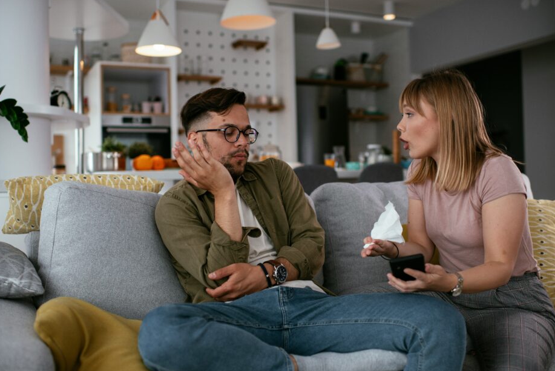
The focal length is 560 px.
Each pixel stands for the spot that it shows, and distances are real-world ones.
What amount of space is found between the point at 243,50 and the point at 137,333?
619 cm

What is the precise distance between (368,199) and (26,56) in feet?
6.13

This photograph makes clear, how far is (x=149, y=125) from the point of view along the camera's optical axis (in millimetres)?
6282

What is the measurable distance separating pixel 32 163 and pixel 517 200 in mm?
2288

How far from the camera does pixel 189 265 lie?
1.63 meters

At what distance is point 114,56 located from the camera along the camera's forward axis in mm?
6539

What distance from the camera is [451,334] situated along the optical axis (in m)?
1.32

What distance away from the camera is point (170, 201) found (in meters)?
1.73

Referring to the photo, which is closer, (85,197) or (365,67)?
(85,197)

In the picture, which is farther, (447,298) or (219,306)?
(447,298)

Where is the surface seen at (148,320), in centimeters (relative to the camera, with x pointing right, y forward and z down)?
(-30, 129, 31)

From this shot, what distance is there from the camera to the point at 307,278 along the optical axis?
69.7 inches

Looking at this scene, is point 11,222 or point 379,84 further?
point 379,84

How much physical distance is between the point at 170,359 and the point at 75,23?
10.8ft

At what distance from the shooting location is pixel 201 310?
136cm

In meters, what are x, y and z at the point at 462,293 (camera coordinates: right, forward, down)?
(0.54, 1.65, 0.32)

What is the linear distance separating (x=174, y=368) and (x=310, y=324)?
39 centimetres

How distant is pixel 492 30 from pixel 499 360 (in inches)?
229

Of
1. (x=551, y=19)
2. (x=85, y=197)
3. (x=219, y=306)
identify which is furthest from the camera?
(x=551, y=19)

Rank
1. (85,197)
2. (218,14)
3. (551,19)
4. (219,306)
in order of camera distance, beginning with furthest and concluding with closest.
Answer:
(218,14) > (551,19) > (85,197) > (219,306)

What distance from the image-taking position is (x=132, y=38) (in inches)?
270

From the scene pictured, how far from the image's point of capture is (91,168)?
412cm

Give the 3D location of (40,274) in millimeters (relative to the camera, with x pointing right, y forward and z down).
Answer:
(-707, 1651, 266)
